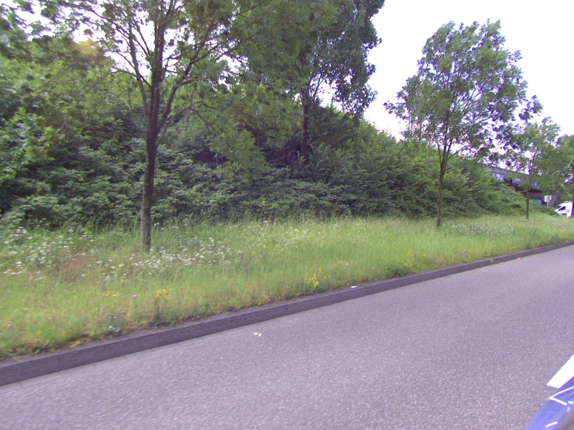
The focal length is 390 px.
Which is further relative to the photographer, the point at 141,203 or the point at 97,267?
the point at 141,203

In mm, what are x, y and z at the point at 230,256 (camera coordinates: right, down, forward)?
(-1313, 912, 8909)

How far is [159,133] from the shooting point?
53.5ft

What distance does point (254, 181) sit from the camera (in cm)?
1617

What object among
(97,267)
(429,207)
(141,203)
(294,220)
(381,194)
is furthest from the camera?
(429,207)

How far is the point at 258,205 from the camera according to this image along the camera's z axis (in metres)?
14.4

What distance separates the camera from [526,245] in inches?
566

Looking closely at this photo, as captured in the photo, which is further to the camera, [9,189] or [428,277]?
[9,189]

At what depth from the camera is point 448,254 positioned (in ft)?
34.6

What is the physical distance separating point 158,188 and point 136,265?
20.9ft

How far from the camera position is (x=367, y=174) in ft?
64.7

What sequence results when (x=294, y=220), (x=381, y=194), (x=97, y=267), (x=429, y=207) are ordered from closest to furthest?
(x=97, y=267)
(x=294, y=220)
(x=381, y=194)
(x=429, y=207)

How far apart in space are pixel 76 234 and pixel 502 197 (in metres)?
35.9

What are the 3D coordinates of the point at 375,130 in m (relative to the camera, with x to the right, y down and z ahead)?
(7.01, -6.52, 31.63)

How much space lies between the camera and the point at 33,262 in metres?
6.79

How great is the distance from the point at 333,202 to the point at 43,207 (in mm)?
12372

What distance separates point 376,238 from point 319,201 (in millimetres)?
4965

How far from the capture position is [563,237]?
59.3 ft

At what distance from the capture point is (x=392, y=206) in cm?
2154

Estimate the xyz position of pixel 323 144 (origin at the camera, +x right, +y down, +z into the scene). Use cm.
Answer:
(176, -337, 1963)

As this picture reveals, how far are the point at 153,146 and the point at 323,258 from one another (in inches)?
365

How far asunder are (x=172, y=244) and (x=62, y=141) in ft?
20.8

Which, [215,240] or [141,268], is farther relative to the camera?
[215,240]
